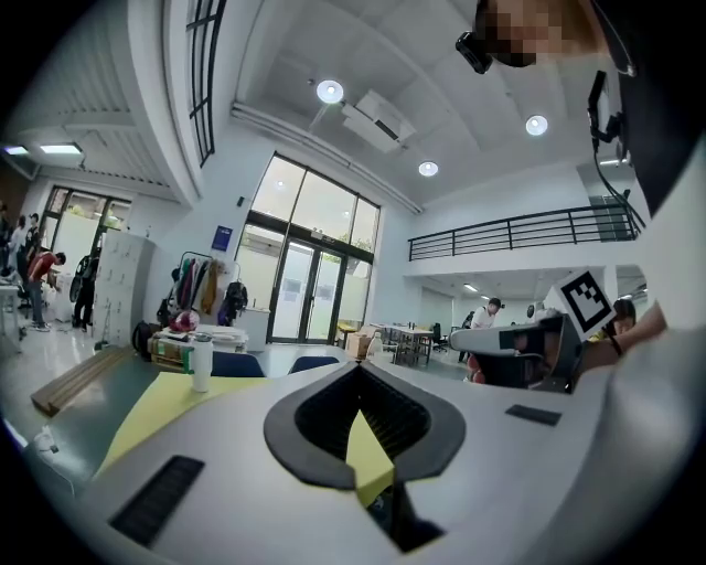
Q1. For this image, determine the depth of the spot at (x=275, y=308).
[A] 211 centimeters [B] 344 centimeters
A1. B

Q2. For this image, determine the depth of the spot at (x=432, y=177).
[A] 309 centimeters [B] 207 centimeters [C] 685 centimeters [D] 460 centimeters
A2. D

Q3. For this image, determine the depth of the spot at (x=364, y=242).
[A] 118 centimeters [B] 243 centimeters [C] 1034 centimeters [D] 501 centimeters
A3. D

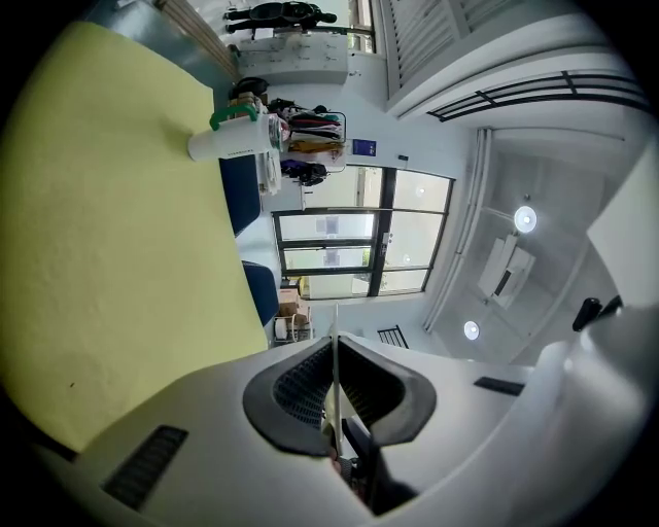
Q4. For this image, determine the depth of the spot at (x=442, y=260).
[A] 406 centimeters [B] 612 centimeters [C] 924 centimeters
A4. A

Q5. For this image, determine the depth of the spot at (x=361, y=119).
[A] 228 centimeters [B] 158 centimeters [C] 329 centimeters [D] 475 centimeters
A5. A

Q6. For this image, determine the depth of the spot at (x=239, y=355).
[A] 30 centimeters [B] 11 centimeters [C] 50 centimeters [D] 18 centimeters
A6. C

